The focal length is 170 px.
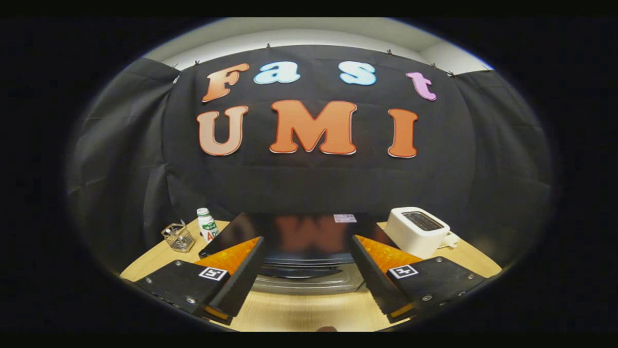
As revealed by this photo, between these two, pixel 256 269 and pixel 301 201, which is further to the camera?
pixel 301 201

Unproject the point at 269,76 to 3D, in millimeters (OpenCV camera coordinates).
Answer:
(-199, -569, 678)

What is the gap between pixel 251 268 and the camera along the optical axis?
0.10 metres

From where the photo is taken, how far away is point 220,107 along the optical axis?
72.1cm

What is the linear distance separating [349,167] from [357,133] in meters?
0.18

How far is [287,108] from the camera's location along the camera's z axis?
2.286 ft

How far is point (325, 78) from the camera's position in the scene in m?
0.67

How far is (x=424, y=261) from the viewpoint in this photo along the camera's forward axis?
0.07 m

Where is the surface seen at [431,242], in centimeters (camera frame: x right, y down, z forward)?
(29.8, 18.7, 28.0)

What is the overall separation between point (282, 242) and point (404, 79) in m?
1.01

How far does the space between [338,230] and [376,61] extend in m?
0.96

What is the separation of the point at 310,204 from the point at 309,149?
0.28 m

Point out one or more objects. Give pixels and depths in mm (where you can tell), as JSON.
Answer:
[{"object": "table", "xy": [294, 311]}, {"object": "toaster oven", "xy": [304, 236], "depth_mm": 313}, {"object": "bottle", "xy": [206, 225], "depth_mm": 385}]

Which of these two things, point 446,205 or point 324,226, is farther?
point 446,205

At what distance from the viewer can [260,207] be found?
0.75m

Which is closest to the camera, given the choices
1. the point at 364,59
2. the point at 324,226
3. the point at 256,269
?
the point at 256,269

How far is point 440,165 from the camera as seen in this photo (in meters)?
0.71

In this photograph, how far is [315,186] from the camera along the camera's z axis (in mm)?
742
